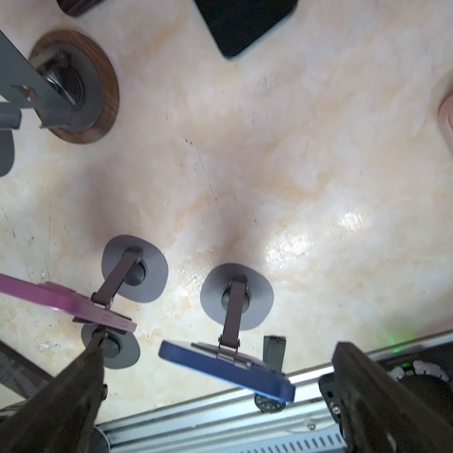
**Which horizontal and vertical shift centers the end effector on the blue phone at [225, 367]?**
0.4 centimetres right, then 2.3 centimetres down

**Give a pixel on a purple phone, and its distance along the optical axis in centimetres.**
[41, 296], 12.2 centimetres

